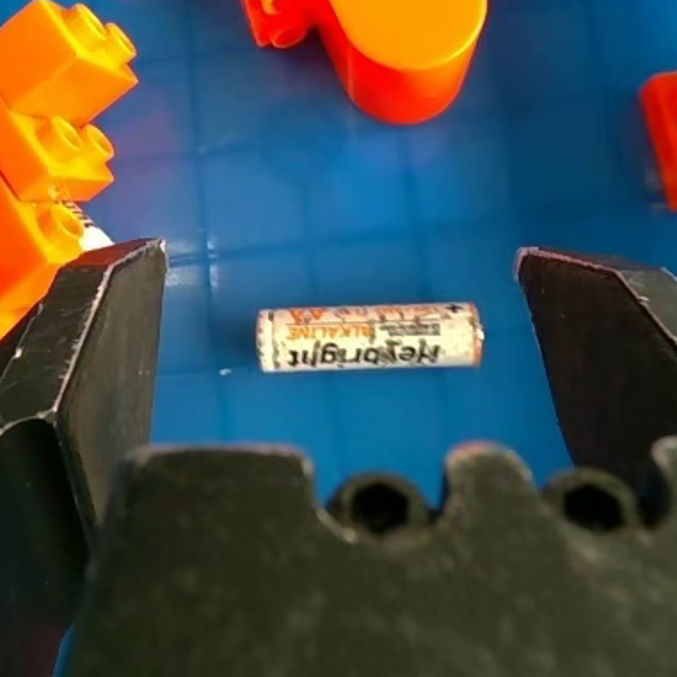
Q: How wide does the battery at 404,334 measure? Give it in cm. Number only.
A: 1.3
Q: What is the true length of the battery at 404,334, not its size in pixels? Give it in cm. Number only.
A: 4.6
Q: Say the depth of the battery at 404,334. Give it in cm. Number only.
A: 14.2
